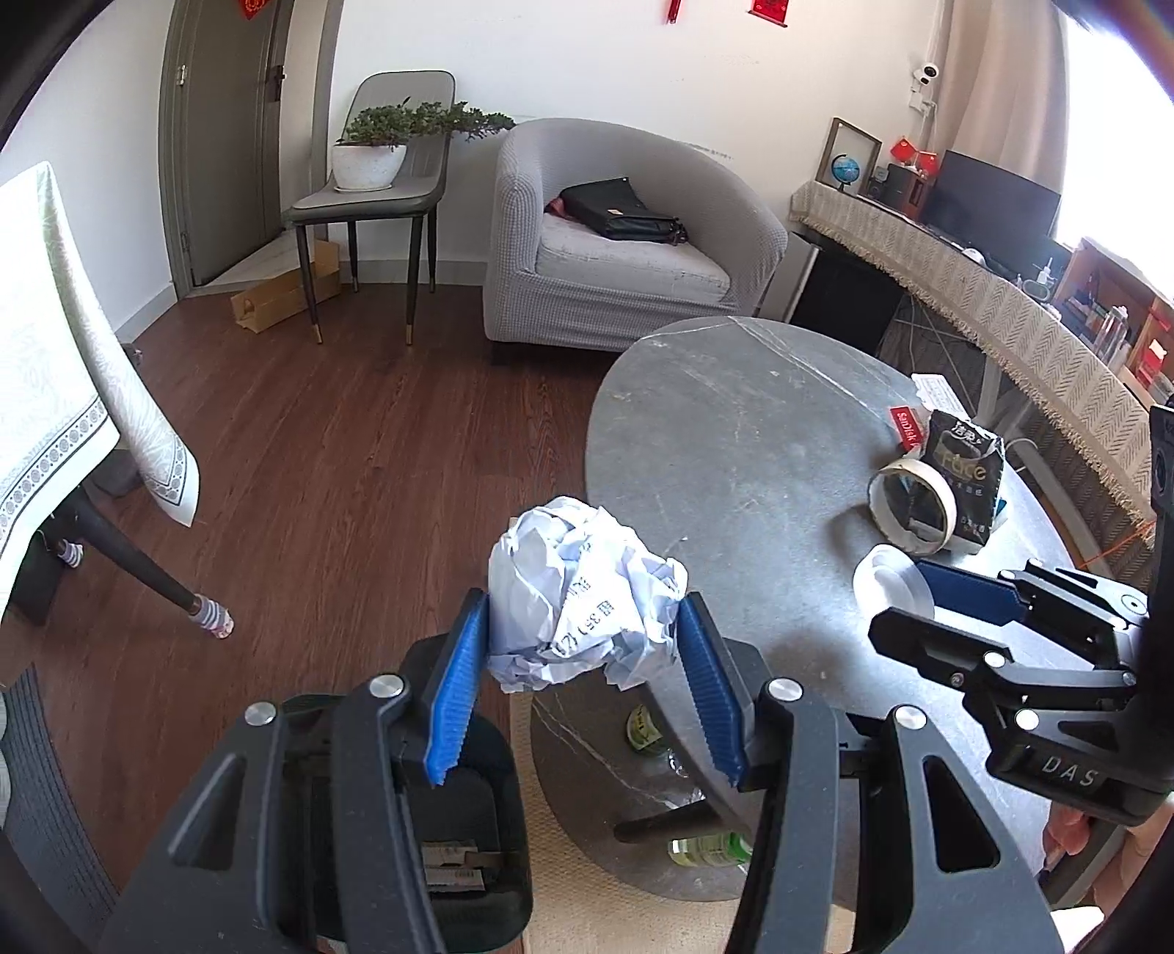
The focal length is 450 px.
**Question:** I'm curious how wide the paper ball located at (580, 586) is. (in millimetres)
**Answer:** 52 millimetres

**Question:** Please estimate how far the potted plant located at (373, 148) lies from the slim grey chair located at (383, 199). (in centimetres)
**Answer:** 17.1 centimetres

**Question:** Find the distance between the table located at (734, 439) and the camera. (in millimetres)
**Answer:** 238 millimetres

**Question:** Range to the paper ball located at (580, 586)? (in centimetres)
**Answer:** 10.4 centimetres

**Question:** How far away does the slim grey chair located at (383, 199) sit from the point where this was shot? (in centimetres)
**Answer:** 89.5 centimetres

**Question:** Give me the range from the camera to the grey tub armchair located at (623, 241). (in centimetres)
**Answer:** 102.8 centimetres

